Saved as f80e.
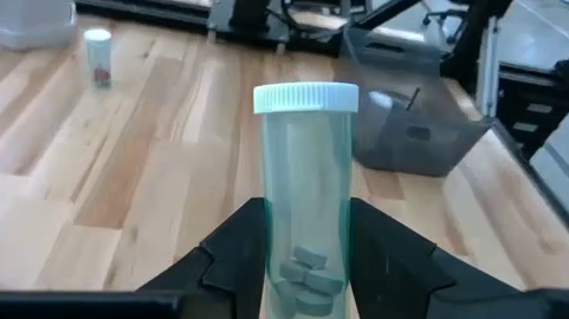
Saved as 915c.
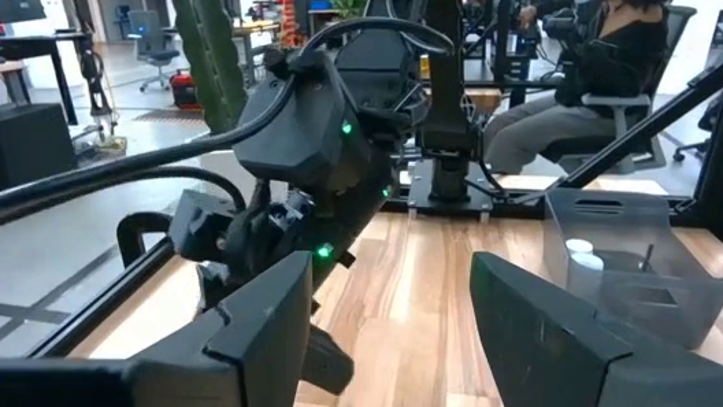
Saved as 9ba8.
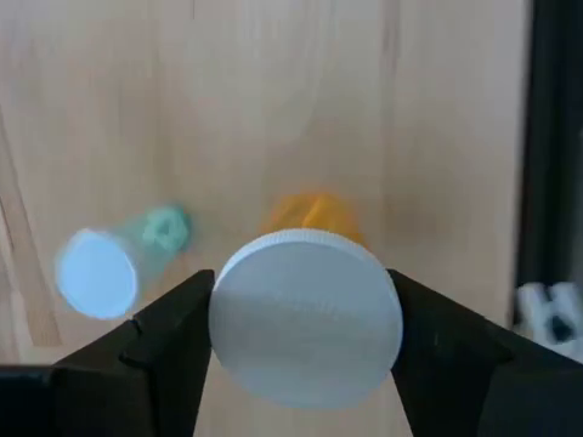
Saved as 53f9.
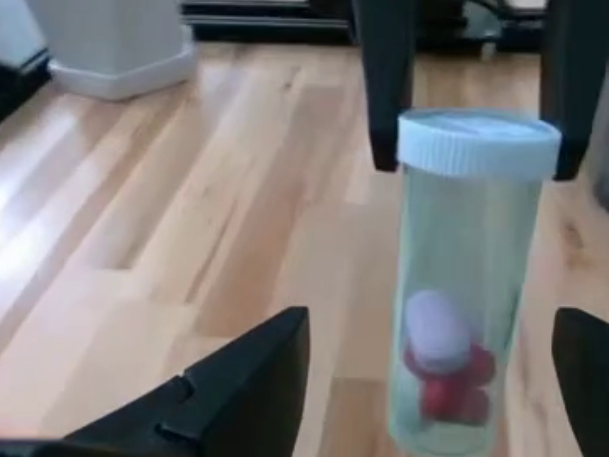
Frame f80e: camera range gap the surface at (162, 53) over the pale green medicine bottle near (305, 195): 43.7 cm
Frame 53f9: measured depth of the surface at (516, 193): 9.0 cm
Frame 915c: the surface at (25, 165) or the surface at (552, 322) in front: The surface at (552, 322)
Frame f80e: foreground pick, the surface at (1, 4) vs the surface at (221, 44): The surface at (1, 4)
